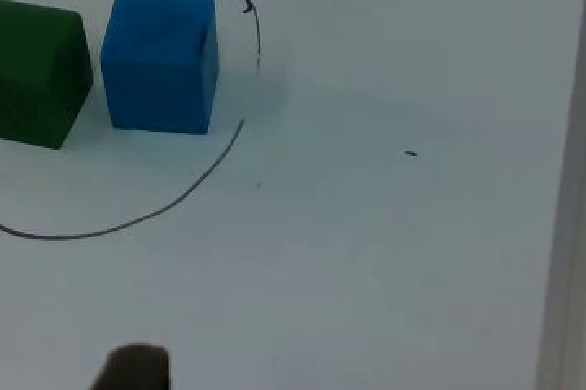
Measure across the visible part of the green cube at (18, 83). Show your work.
Real size ≈ 6.7 cm
Edge pixels: (8, 139), (33, 5)
Apparent size = √((33 − 8)² + (139 − 5)²) = 136 px
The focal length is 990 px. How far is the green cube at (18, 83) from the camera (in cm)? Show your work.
Distance = focal length × real size ÷ apparent size = 990 × 6.7 ÷ 136 = 48.8 cm
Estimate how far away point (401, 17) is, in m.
0.542
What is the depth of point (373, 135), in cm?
48.7
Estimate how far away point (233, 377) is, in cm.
40.6
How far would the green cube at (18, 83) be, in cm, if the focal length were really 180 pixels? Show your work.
Distance = focal length × real size ÷ apparent size = 180 × 6.7 ÷ 136 = 8.9 cm
